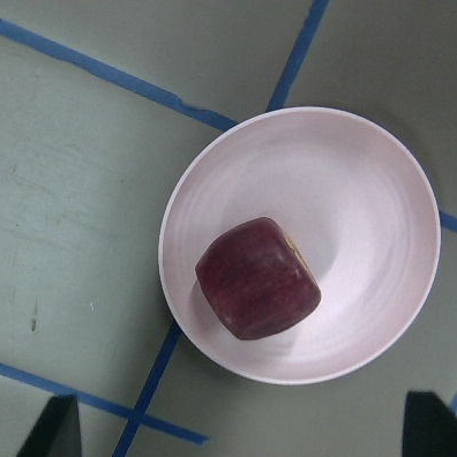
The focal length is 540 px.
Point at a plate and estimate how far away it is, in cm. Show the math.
Pixel: (321, 170)
Edge pixels: (159, 245), (439, 245)
Size in pixels = 439 - 159 = 280 px
Physical size: about 19.4 cm
Distance = focal length * physical size / size in pixels = 540 * 19.4 / 280 = 37.4 cm
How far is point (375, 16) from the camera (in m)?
0.35
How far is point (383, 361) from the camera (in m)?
0.43
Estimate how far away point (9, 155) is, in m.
0.37
